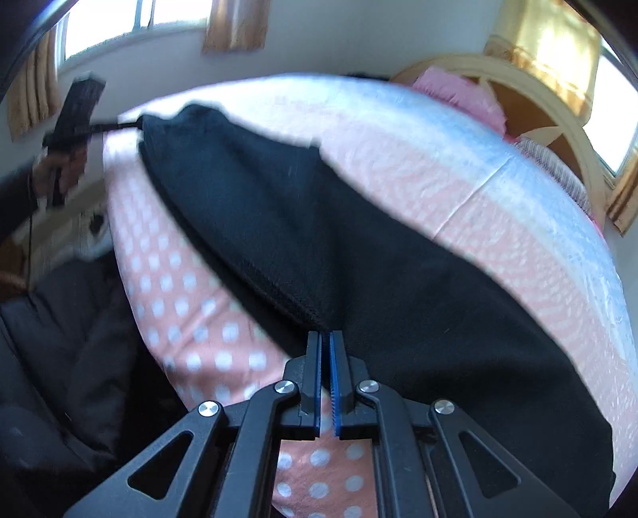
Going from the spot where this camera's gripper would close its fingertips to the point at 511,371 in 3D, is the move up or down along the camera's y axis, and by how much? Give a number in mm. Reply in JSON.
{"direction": "down", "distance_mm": 31}

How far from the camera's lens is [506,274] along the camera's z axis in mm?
212

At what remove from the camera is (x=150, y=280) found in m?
0.152

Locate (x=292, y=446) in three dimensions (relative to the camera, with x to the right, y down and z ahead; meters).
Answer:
(-0.015, 0.091, 0.105)

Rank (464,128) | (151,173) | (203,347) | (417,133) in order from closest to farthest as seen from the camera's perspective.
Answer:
(203,347)
(151,173)
(417,133)
(464,128)

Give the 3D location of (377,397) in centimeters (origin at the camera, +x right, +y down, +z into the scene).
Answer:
(1.8, 4.0, 7.0)

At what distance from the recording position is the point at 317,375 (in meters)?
0.085

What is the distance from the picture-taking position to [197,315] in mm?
143

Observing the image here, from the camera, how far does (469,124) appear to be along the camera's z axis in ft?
2.554

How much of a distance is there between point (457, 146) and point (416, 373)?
22.23 inches

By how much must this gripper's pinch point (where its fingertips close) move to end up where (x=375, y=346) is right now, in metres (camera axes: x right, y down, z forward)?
(0.031, 0.007, 0.009)

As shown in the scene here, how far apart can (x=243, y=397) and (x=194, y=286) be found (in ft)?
0.273

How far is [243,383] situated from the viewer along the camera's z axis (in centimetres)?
12.2

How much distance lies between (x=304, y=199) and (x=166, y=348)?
0.515 ft

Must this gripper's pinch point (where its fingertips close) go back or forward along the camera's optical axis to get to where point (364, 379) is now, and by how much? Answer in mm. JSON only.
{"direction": "back", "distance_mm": 47}

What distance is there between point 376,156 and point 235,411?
0.350 metres

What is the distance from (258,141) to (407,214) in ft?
0.646

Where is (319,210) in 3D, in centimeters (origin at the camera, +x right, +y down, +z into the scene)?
(-0.1, -5.2, 19.6)

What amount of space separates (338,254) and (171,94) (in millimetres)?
1516

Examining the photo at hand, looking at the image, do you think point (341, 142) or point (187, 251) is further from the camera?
point (341, 142)

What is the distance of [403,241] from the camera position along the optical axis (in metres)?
0.194

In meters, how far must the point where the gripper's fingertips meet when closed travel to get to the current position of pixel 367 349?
0.028

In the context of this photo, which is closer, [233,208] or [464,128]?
[233,208]

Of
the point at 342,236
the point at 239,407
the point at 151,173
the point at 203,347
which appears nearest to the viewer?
the point at 239,407

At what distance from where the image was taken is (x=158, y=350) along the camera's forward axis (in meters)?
0.126

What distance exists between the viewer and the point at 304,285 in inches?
5.99

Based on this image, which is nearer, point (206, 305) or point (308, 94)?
point (206, 305)
